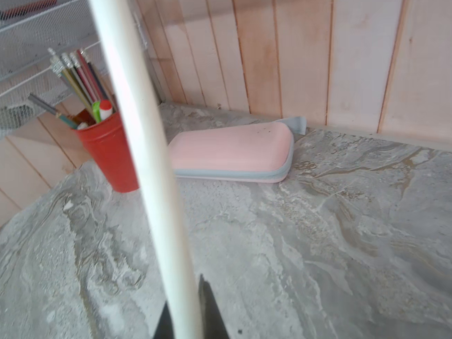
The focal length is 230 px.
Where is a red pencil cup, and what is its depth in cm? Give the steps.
Pixel: (102, 137)
Endpoints: (97, 124), (127, 192)
Size in the image = √((127 - 97)² + (192 - 124)²) = 74 px
Physical size ≈ 11.1 cm
Distance from the camera = focal length · physical size / size in the image = 230 · 11.1 / 74 = 34.5 cm
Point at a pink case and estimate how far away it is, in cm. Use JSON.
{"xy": [248, 152], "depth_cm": 28.4}
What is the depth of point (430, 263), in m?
0.176
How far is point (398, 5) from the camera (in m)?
0.234
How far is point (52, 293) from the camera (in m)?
0.279
